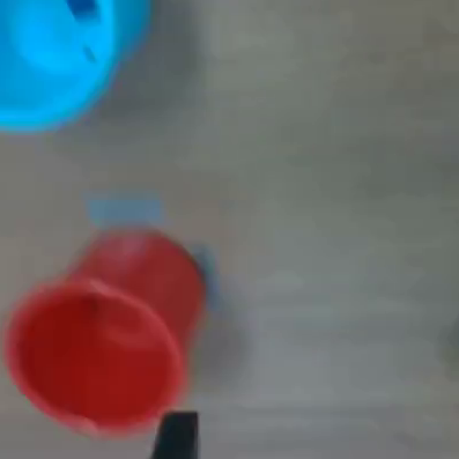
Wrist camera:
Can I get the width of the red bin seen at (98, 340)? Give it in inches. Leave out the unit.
4.2
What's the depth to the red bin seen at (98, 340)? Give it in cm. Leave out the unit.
41.9
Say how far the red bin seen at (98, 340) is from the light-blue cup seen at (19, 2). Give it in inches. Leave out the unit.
7.7
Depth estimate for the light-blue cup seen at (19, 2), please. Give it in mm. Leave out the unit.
347
